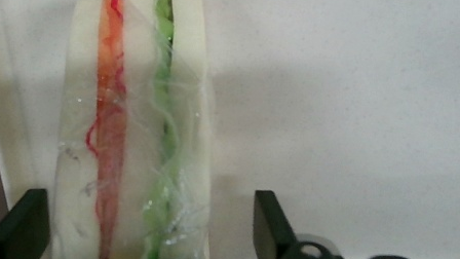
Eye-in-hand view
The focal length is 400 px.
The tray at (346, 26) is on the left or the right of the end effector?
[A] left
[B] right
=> [B]
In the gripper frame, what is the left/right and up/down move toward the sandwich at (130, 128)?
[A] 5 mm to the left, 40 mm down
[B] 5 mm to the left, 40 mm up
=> [B]
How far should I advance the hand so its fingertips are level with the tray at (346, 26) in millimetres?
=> 15 mm
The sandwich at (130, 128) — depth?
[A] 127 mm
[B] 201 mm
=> [A]
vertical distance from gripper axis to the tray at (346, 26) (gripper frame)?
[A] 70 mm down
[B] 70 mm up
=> [B]
